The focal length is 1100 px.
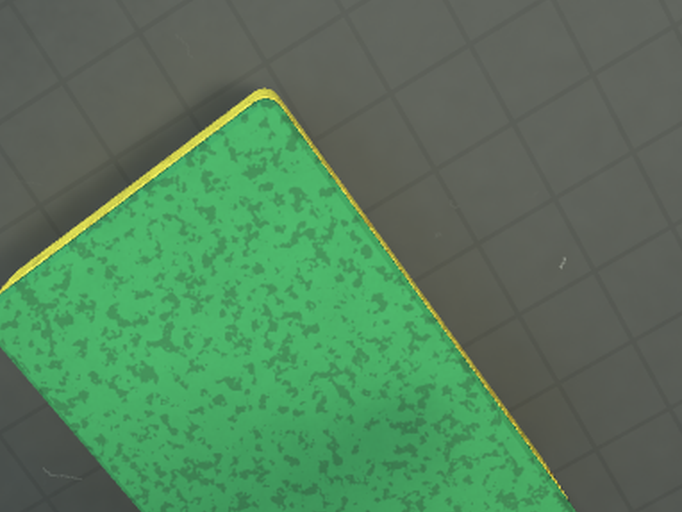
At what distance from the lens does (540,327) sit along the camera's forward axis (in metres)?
0.22

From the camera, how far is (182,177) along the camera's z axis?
0.603 feet

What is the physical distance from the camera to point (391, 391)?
0.640 ft

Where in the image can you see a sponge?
(281, 400)

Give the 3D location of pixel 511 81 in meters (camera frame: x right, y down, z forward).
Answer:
(0.032, -0.033, 0.212)

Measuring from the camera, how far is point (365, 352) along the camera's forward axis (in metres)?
0.19

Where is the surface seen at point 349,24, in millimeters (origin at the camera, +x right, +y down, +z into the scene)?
(1, -43, 208)

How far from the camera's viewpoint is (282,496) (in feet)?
0.65

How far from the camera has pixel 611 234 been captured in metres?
0.22

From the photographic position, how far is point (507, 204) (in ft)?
0.71

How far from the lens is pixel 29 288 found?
0.609 feet
